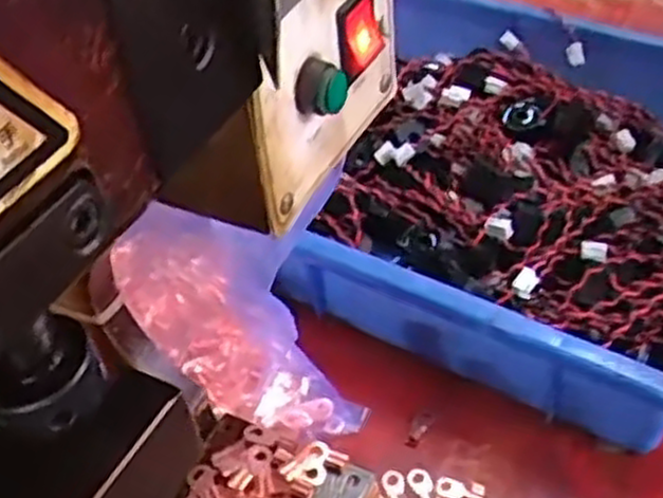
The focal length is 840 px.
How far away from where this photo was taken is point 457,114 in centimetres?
56.2

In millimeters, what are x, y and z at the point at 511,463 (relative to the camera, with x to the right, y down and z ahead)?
(94, 113, 436)

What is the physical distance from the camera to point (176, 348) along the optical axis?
0.452 metres

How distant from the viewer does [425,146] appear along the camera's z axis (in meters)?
0.552

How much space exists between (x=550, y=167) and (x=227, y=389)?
0.832ft

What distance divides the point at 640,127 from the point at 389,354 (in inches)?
9.20

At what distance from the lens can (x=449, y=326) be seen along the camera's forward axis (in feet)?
1.411

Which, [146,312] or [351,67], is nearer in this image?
[351,67]

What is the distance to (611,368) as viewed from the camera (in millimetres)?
380

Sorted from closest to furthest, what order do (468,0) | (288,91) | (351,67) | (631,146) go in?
(288,91) < (351,67) < (631,146) < (468,0)

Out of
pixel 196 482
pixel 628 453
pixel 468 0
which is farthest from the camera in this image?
pixel 468 0

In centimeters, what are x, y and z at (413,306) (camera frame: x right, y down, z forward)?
(4.3, 3.0, 43.5)

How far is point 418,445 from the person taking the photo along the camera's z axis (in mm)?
449

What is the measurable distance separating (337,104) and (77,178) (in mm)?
128

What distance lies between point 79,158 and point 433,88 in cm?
44.2

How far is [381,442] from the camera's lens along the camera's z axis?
0.452 meters

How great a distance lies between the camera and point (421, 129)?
0.562 m

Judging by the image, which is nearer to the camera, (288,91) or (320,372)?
(288,91)

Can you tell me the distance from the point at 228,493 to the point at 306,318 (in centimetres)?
16.1

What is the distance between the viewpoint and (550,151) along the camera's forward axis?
55.3cm

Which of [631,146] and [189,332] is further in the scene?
[631,146]

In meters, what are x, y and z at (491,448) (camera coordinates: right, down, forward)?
(0.085, 0.107, 0.444)

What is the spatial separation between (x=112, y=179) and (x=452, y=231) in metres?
0.364
